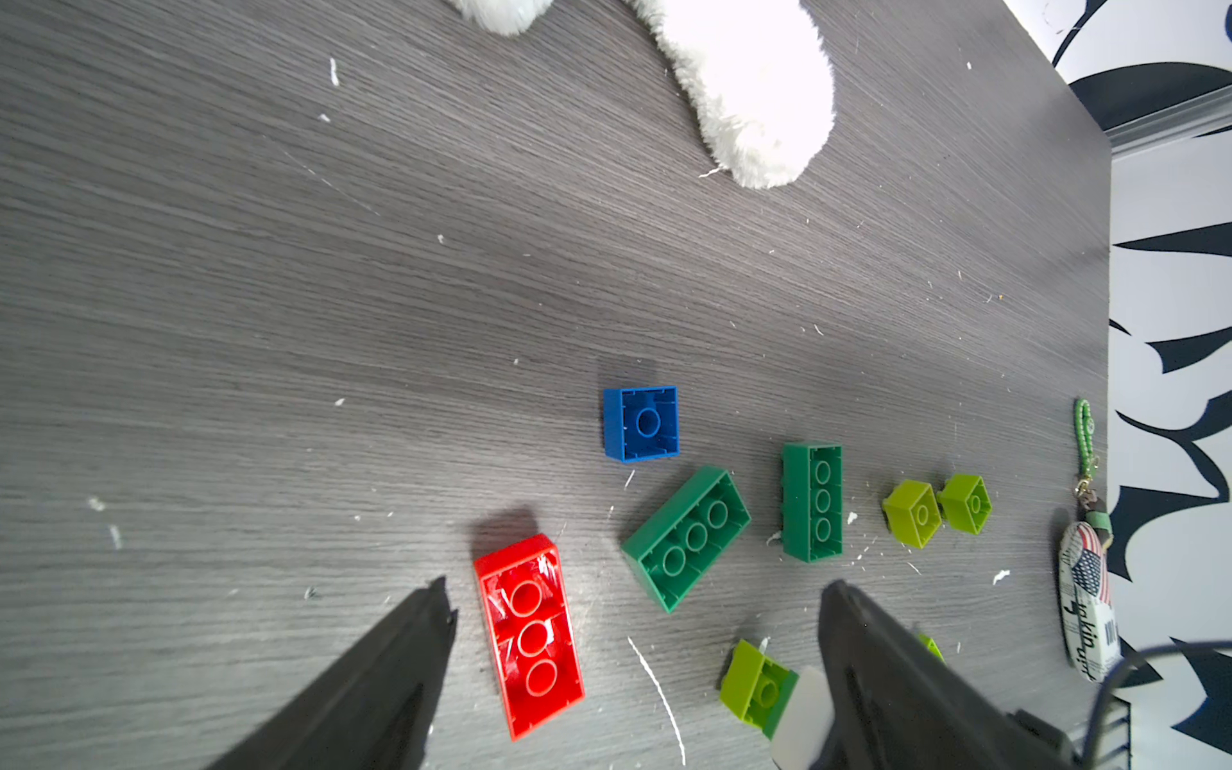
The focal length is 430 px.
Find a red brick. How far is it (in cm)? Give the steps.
Location: (530, 633)
Opposite edges: (492, 644), (570, 628)
Apparent size = sqrt((570 - 492)^2 + (644 - 628)^2) = 80 px
Real size: about 3.2 cm
Distance from the camera = focal length * real size / apparent size = 430 * 3.2 / 80 = 17.2 cm
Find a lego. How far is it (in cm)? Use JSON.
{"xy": [687, 537], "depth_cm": 22.0}
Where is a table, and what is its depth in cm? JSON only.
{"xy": [267, 267], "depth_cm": 15.4}
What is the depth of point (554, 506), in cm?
20.1
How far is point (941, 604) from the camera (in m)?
0.354
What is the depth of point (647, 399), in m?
0.206
